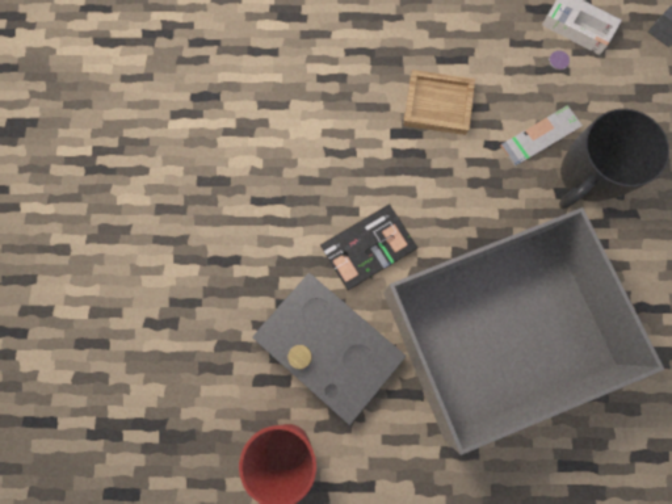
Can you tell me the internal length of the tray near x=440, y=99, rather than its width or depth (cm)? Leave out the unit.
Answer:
6.2
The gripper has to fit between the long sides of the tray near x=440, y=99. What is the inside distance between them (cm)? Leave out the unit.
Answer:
5.3
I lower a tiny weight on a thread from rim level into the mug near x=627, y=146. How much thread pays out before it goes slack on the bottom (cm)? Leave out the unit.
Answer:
7.5
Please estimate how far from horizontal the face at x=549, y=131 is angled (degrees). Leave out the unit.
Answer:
0
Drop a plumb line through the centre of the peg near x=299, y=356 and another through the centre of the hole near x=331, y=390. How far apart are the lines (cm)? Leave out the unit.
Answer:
4.8
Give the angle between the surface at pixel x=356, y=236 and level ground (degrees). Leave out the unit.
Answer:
0
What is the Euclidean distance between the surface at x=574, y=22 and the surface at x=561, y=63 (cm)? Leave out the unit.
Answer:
5.7
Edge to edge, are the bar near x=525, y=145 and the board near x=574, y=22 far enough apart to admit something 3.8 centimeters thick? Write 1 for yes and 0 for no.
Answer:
1
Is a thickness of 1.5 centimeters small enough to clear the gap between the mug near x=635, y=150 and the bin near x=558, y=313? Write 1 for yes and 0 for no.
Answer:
0
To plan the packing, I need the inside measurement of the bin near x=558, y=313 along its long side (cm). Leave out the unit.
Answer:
19.9
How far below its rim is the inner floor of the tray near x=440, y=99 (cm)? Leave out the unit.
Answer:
0.8
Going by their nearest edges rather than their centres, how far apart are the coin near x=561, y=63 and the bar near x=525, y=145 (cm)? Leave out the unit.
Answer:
4.9
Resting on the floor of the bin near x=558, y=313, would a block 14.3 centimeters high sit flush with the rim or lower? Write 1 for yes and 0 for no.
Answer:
0
